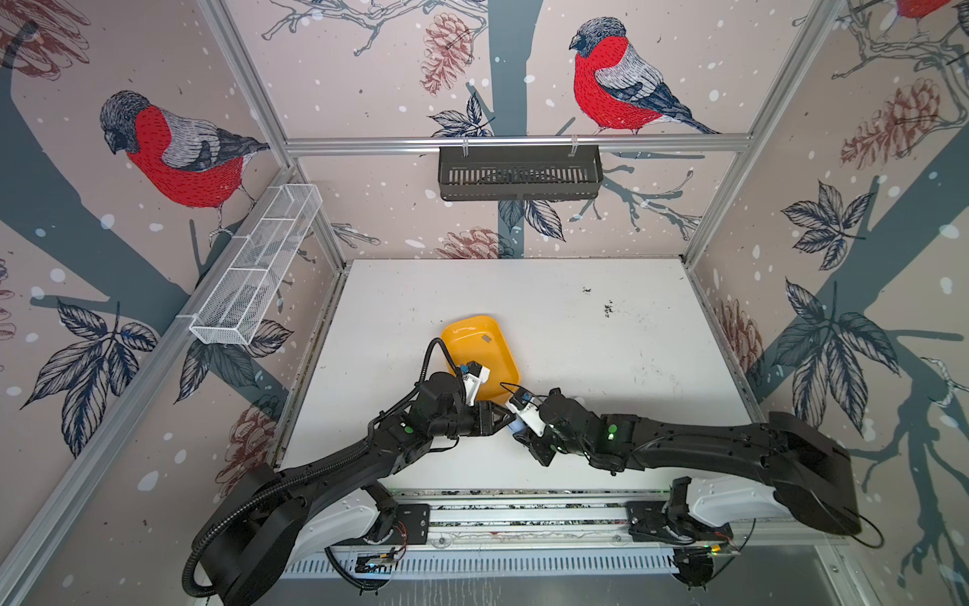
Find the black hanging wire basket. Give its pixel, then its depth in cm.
(518, 173), 105.8 cm
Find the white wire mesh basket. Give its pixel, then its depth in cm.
(233, 304), 72.6 cm
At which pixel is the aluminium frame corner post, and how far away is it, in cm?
(239, 57), 77.7 cm
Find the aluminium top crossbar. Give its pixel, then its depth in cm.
(276, 145), 92.6 cm
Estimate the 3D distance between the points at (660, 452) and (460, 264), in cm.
87.6
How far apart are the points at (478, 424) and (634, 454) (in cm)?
28.4
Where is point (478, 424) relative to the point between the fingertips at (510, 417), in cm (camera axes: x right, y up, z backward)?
-6.5, 1.5, 8.4
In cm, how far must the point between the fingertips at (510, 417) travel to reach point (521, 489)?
17.1
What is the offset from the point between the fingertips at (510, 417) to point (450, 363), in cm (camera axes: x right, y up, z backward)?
-12.8, 11.8, 1.8
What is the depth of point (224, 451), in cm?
76.9
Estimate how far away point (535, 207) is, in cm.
113.3
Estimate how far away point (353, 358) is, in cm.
101.0
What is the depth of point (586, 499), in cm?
79.8
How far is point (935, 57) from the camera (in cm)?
53.3
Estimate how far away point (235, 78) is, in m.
0.802
